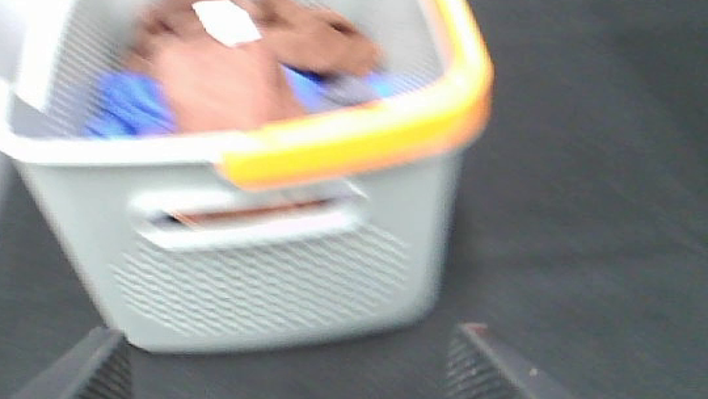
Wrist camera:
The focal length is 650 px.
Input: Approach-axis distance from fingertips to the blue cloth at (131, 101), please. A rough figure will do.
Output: approx. 41 centimetres
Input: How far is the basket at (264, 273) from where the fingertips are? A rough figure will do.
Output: approx. 26 centimetres
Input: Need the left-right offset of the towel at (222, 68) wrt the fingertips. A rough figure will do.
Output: left: 4 centimetres
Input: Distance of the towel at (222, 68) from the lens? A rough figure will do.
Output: approx. 49 centimetres
